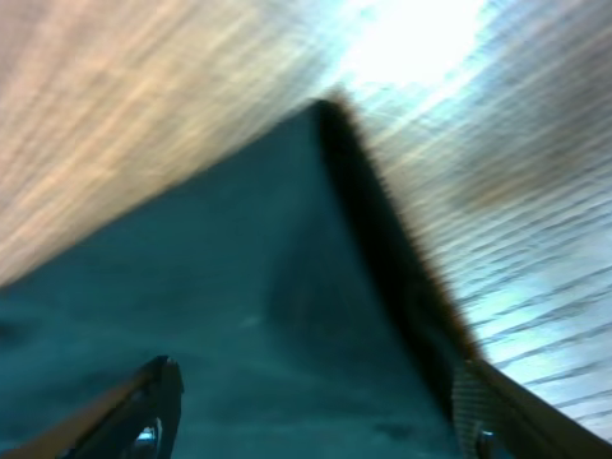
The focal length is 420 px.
how far left or right do the fingers have to go to be in line with the black fabric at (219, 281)
(Unit: centimeters)
=> Left: 4.1 cm.
In the direction the gripper is pointing, how far off is the black fabric? (Unit: centimeters)
=> 7.5 cm.
